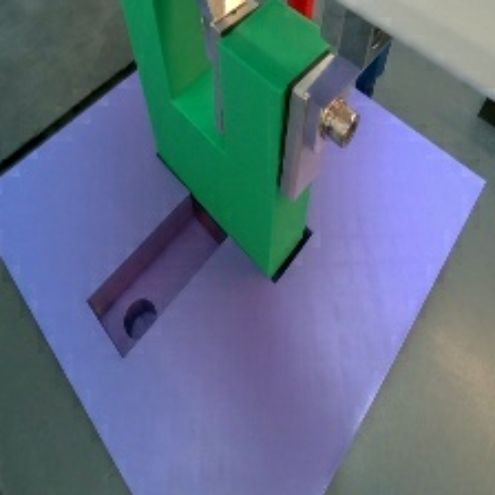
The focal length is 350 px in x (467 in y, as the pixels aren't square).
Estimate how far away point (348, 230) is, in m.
0.202
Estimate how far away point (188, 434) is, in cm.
15.6
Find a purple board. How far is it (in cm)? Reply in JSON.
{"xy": [248, 383], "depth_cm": 16.5}
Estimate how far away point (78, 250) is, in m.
0.198
